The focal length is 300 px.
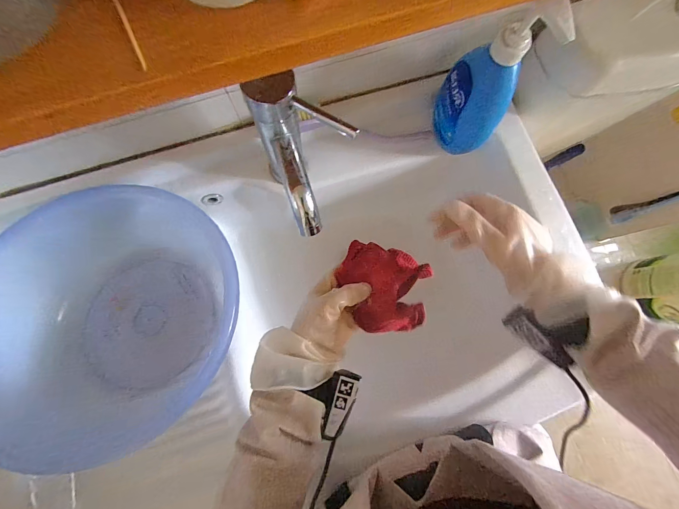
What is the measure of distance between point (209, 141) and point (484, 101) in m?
0.37

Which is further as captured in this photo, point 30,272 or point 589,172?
point 589,172

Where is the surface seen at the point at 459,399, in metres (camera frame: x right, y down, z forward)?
(0.177, 0.214, 0.449)

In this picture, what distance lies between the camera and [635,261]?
131.8 centimetres

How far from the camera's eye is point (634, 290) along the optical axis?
1289mm

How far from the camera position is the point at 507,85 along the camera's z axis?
0.35 meters

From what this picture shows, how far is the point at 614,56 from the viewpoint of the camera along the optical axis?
36.8 cm

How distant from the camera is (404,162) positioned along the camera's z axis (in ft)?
1.92

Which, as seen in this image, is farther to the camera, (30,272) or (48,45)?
(30,272)

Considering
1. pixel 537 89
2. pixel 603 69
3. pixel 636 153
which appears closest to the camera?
pixel 603 69

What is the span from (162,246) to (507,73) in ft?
1.74

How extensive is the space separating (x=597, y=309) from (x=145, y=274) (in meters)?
0.58

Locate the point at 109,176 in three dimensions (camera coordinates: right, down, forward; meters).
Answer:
(-0.304, -0.104, 0.402)

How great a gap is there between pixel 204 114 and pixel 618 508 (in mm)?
526

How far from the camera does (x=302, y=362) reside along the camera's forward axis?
1.050 feet

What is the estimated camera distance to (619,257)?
136.8cm

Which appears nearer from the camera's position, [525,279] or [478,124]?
[525,279]

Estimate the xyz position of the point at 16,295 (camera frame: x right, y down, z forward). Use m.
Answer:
(-0.424, 0.054, 0.399)

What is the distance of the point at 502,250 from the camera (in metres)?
0.30

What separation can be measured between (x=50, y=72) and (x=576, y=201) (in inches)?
70.77

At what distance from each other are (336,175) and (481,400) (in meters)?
0.46

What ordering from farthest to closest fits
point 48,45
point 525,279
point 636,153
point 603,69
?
point 636,153, point 603,69, point 525,279, point 48,45

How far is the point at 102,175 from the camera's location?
1.306 feet
